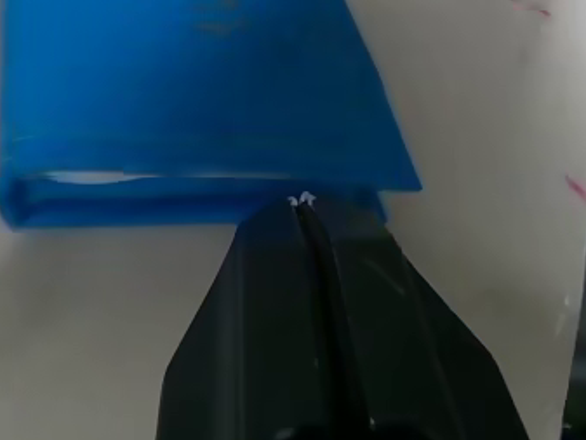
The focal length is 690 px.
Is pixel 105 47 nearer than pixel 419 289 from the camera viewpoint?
No

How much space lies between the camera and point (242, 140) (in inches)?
4.76

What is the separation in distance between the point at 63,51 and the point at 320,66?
0.172 ft

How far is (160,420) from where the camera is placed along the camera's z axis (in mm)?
67

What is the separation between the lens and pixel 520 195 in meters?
0.190

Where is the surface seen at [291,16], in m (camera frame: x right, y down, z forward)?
(0.000, -0.045, 0.148)

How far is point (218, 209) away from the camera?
0.122 m

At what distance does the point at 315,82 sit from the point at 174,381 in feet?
0.273

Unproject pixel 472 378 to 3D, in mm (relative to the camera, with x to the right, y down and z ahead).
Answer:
(16, 15, 67)

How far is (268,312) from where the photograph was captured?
0.225 ft

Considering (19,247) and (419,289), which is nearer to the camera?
(419,289)

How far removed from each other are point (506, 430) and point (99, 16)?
102 mm

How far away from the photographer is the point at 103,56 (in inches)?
4.77

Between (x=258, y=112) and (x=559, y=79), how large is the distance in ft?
0.482

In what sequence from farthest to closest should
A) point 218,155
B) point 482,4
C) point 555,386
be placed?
point 482,4 > point 555,386 > point 218,155

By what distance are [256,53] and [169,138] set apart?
0.106 feet

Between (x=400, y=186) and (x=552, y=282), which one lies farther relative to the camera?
(x=552, y=282)

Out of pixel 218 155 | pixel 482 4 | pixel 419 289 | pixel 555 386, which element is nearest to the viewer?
pixel 419 289

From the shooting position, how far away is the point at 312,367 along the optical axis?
6.3 centimetres

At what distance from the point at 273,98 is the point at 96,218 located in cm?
4.1

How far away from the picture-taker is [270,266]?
0.074 metres

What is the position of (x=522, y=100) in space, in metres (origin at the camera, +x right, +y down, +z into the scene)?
(0.072, -0.038, 0.219)

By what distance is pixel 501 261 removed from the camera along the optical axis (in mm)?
173
